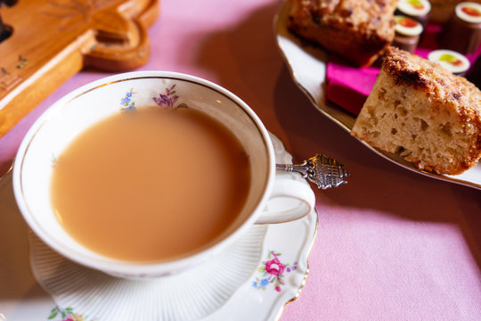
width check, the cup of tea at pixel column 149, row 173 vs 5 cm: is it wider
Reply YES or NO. YES.
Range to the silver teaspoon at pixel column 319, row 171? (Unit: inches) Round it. The depth is 10 in.
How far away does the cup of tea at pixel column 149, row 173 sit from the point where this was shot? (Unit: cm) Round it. Maybe 22 cm.
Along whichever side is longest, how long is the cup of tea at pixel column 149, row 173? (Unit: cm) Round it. That's around 12 cm.
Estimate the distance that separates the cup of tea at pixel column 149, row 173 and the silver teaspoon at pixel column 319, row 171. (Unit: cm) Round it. About 7 cm.
